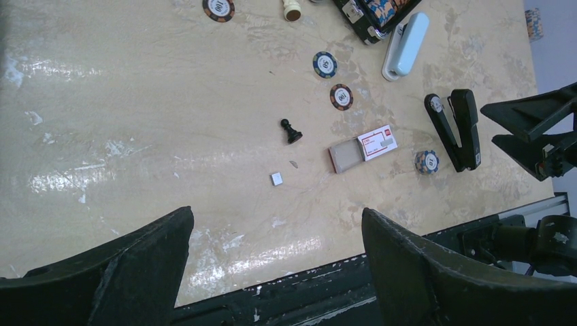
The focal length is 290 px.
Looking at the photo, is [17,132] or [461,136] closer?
[17,132]

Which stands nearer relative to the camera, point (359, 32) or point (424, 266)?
point (424, 266)

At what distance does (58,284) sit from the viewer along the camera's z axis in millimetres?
61

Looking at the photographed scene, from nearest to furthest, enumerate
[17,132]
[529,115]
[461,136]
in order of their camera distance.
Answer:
[17,132], [529,115], [461,136]

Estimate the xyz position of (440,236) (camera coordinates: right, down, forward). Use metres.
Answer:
(0.252, 0.122, 0.496)

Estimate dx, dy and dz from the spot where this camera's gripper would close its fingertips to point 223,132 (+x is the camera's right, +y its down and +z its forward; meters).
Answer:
(-0.076, -0.064, 0.204)

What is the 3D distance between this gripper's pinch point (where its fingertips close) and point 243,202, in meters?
0.214

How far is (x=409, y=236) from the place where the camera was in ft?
0.342

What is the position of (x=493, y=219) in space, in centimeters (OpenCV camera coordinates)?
(39.2, 10.6, 56.5)

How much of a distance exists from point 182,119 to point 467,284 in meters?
0.326

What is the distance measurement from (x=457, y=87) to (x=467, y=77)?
0.141ft

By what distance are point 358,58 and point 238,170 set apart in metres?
0.260

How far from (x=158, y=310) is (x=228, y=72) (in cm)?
30.6

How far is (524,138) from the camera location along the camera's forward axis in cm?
33.8

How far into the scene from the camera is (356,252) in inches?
16.55

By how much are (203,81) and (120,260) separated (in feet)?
0.979

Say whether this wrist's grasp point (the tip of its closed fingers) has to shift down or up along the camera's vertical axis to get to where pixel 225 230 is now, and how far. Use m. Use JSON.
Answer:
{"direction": "down", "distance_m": 0.052}

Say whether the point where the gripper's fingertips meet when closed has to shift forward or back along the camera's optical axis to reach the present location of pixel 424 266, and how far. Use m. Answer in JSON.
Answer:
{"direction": "back", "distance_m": 0.068}

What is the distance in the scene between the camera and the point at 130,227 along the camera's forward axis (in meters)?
0.301

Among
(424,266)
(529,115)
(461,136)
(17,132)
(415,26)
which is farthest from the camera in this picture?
(461,136)

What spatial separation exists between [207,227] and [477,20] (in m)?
0.669

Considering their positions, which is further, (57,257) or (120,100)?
(120,100)

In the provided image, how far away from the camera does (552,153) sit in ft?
1.109

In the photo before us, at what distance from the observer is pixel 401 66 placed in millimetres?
441

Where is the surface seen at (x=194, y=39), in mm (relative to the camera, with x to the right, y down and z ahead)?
(-117, -151, 346)

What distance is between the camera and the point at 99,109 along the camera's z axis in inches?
11.73

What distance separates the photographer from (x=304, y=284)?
1.239 feet
